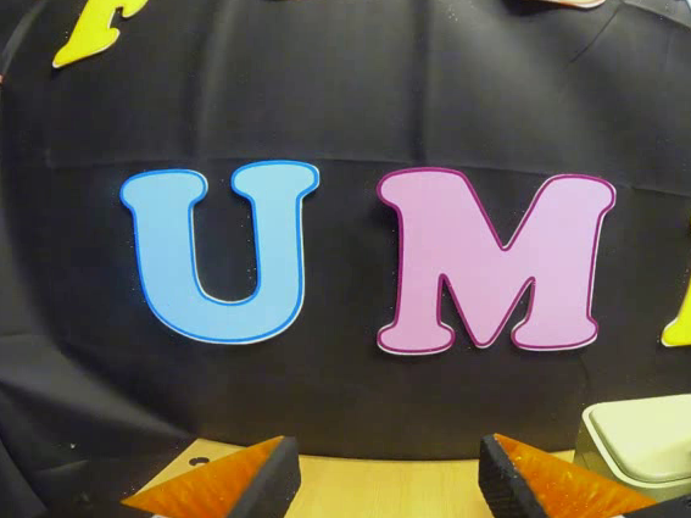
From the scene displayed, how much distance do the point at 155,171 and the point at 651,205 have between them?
0.759m

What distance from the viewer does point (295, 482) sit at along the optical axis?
134 millimetres

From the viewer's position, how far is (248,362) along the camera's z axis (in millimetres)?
589

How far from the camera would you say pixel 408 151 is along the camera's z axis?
499 millimetres

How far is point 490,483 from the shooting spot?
0.115 meters

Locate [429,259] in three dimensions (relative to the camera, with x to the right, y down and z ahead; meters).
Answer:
(0.113, 0.000, 0.517)

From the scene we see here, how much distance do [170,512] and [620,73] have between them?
731 millimetres

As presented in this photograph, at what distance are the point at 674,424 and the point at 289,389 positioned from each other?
0.556 m

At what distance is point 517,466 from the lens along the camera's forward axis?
0.351ft

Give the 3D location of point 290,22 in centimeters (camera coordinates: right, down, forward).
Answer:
(-9.2, -40.1, 48.2)

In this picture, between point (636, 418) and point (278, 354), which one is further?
point (278, 354)

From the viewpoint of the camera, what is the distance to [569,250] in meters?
0.487

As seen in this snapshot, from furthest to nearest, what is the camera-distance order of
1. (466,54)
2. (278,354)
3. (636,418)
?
1. (278,354)
2. (466,54)
3. (636,418)

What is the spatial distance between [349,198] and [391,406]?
1.234ft

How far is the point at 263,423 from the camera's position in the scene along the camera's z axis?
0.635m

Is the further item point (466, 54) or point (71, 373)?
point (71, 373)

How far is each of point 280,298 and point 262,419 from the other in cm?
28.1

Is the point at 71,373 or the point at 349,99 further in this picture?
the point at 71,373

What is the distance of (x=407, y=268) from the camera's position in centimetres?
52.3

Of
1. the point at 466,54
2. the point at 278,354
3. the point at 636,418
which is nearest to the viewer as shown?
the point at 636,418

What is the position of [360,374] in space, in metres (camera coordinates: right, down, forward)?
(0.020, 0.201, 0.573)

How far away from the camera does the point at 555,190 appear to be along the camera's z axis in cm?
47.9

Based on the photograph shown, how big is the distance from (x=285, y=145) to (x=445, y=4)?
1.122ft
